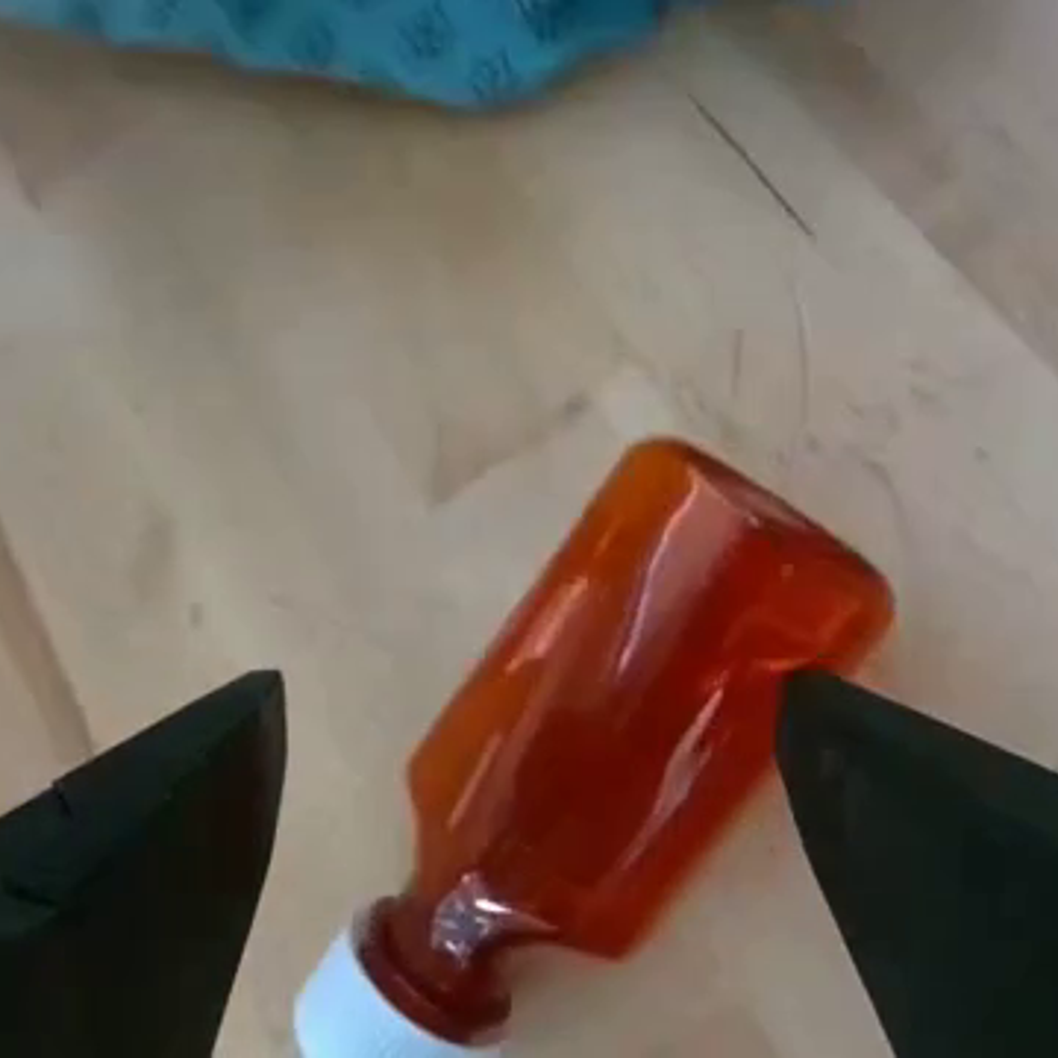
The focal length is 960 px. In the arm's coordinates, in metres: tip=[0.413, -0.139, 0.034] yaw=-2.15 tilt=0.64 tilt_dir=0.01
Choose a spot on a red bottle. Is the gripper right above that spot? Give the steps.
Red bottle: pixel (633, 721)
Going straight down, the gripper lands at: (590, 704)
Gap right in the image ~ 0.007 m
Gap up in the image ~ -0.003 m
Image right, in the arm's axes = (cos(yaw), sin(yaw)) = (cos(-2.15), sin(-2.15)) = (-0.547, -0.837)
Image up, in the arm's axes = (-sin(yaw), cos(yaw)) = (0.837, -0.547)
Move = gap right * image right + gap up * image up = 0.007 * (-0.547, -0.837) + (-0.003) * (0.837, -0.547) = (-0.006, -0.004) m
Target = tip + move = (0.413, -0.139) + (-0.006, -0.004) = (0.407, -0.143) m
Distance to move = sqrt((-0.006)**2 + (-0.004)**2) = 0.007 m
Lined up (within 0.02 m)? 0.007 < 0.02, so yes
